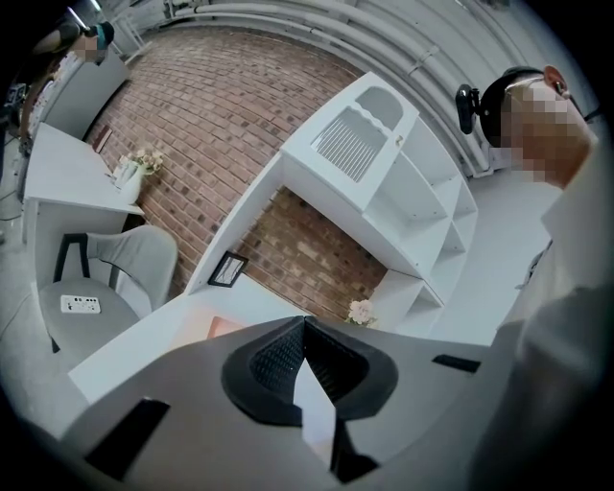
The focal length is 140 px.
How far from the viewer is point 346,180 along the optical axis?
15.06 inches

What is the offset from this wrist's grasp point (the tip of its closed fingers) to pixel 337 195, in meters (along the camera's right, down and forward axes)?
(0.088, -0.201, 0.291)

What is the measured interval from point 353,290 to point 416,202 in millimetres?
564

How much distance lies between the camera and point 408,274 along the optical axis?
0.570 metres

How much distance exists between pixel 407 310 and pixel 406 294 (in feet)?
0.226

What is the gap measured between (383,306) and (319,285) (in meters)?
0.326

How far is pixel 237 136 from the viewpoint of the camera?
60.9 centimetres

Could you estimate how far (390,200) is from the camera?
689mm

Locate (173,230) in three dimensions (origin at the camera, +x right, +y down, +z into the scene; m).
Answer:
(-0.673, -0.078, 0.593)

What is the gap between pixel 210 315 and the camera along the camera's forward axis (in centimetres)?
28.9

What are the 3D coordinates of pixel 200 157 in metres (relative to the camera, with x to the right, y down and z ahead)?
(-0.540, -0.459, 0.587)

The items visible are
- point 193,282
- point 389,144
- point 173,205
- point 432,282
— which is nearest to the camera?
point 193,282

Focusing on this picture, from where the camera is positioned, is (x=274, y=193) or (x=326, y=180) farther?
(x=274, y=193)

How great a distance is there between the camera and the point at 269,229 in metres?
0.676

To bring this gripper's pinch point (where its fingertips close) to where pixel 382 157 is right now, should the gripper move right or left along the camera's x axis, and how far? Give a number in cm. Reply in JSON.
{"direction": "right", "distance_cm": 24.8}

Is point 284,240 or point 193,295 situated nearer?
point 193,295

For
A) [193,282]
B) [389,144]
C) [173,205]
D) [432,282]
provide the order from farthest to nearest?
1. [173,205]
2. [432,282]
3. [389,144]
4. [193,282]

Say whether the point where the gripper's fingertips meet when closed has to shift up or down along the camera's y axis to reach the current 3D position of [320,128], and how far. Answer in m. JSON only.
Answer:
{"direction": "up", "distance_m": 0.402}

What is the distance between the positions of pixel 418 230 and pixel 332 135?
0.618 m

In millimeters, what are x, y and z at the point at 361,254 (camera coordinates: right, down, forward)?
(313, 49, 760)

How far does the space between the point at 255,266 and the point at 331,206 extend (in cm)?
44.5

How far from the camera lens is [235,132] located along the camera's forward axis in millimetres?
605

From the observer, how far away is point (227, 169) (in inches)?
24.39

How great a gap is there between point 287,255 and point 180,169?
29.09 inches

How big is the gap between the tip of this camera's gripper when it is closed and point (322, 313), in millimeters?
721

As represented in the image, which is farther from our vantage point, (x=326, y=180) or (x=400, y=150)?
(x=400, y=150)

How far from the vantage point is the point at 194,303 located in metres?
0.344
